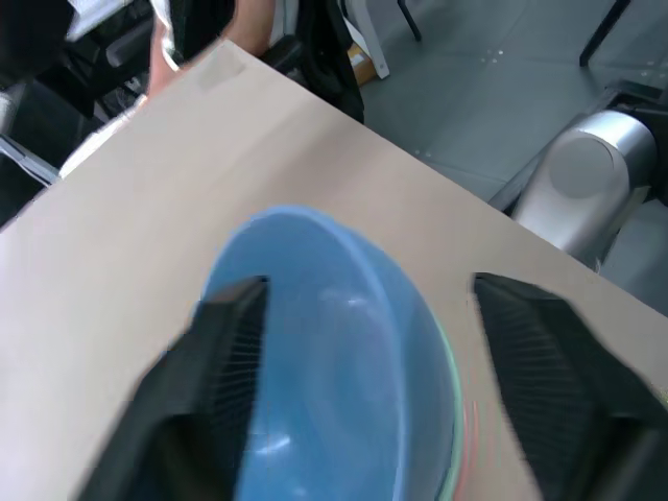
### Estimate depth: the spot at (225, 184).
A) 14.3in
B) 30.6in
A

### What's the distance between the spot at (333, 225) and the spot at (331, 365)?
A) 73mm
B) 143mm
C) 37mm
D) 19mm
A

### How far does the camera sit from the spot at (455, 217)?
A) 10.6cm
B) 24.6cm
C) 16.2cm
B

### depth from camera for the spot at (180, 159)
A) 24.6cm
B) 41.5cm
B

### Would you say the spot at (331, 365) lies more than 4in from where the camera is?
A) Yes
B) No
A

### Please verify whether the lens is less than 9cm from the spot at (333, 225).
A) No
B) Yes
A

